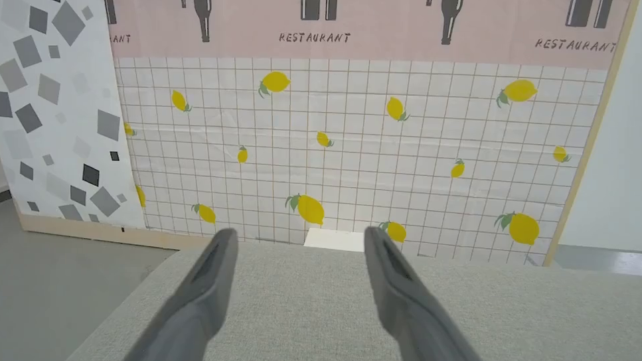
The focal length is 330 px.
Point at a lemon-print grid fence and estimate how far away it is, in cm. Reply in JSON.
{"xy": [379, 179], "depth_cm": 91.0}
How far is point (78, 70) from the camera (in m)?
0.949
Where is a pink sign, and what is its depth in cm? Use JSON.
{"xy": [547, 26], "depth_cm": 69.9}
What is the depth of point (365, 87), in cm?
82.3
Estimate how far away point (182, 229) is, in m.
1.120
